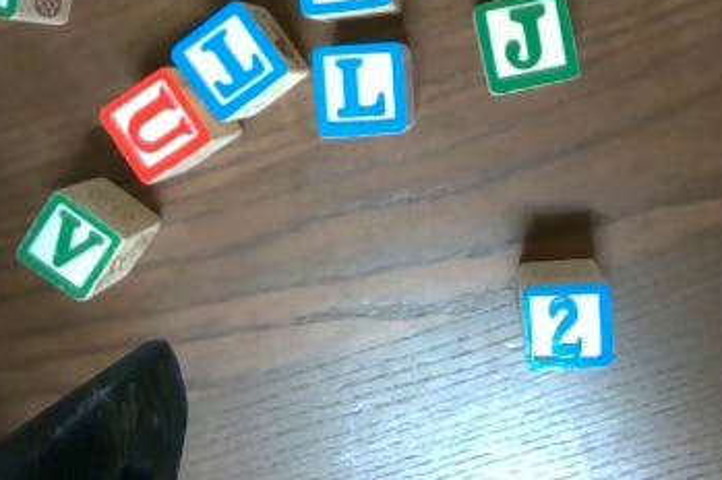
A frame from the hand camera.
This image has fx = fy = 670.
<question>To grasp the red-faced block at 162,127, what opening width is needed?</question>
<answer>3.2 cm.</answer>
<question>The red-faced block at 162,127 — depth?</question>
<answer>22.6 cm.</answer>
